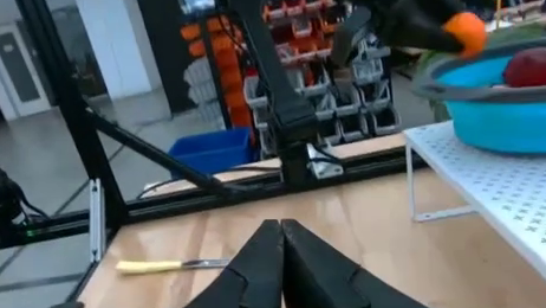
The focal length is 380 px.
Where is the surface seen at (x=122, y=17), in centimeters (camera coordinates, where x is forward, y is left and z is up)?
(458.4, 185.6, 167.6)

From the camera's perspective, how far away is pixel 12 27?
4320 mm

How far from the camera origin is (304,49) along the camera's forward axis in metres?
2.210

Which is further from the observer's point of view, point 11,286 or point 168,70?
point 168,70

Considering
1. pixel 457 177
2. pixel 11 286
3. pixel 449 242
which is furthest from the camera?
pixel 11 286

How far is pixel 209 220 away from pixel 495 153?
45.2cm

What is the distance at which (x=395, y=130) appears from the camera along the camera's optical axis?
7.658 feet

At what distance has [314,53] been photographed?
2192 millimetres

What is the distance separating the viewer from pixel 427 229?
53.7 cm

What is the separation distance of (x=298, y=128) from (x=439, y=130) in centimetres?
23.6

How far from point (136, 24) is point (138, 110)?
106.9cm

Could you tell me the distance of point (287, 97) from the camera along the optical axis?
663 mm

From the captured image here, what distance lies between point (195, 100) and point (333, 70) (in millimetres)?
1036

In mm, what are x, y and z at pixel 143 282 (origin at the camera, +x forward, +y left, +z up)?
(545, 193, -191)

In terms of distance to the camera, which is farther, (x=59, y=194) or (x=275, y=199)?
(x=59, y=194)

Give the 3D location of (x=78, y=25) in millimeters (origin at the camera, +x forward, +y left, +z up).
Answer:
(4542, 2398, 1582)

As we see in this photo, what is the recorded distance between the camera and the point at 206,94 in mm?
2705

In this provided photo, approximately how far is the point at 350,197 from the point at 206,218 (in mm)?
258

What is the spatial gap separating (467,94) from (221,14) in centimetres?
47.7

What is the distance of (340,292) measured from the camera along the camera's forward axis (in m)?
0.064

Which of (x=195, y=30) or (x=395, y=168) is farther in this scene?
(x=195, y=30)

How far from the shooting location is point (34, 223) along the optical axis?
0.752m

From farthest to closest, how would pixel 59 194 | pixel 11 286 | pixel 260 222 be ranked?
pixel 59 194, pixel 11 286, pixel 260 222
